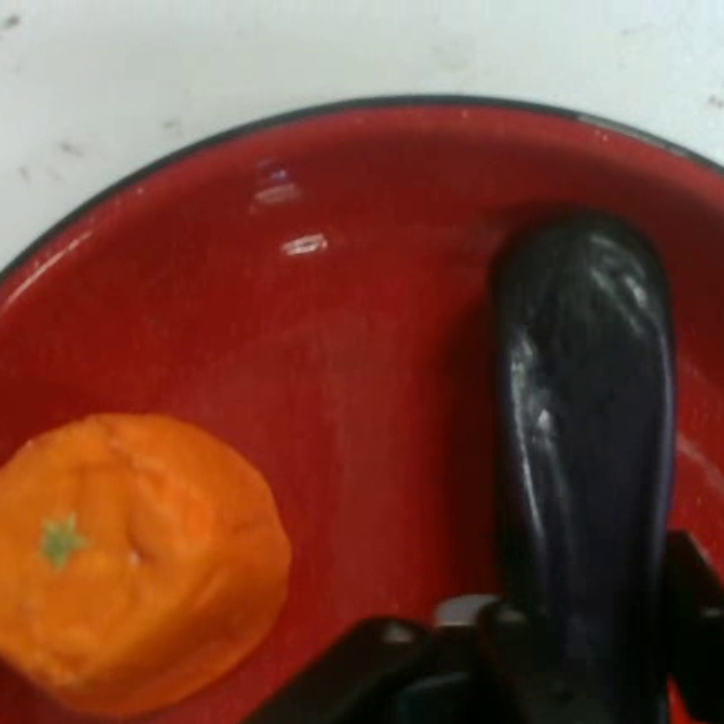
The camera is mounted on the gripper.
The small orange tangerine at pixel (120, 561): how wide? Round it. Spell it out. six centimetres
